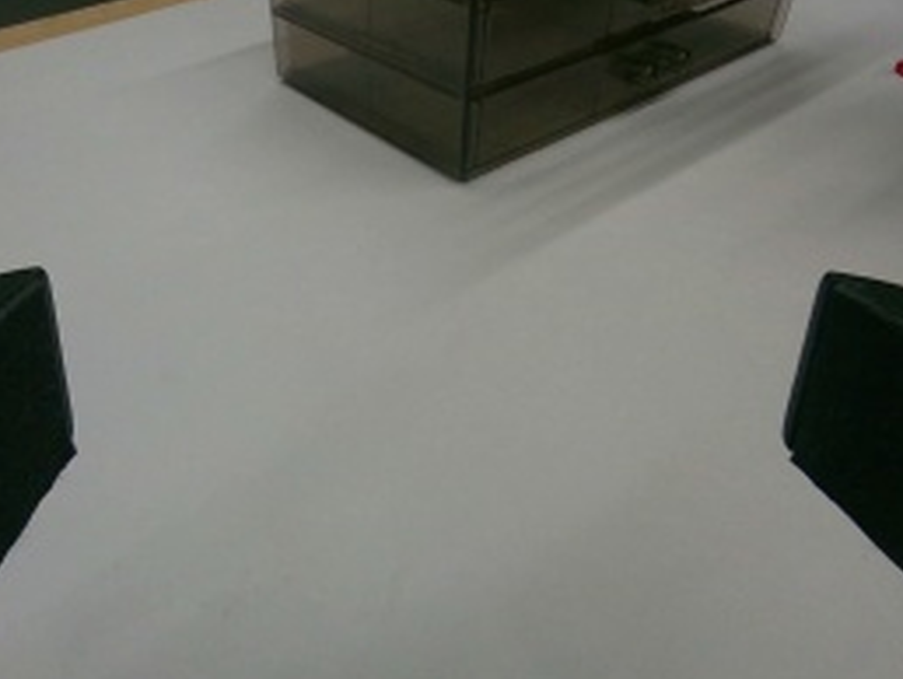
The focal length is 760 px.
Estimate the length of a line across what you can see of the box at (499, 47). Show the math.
Real span ~ 25.2 cm
Edge pixels: (274, 47), (757, 47)
Apparent span = 757 - 274 = 483 px
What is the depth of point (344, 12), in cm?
32.0
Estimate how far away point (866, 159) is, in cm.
31.8
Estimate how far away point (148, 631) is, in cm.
16.5
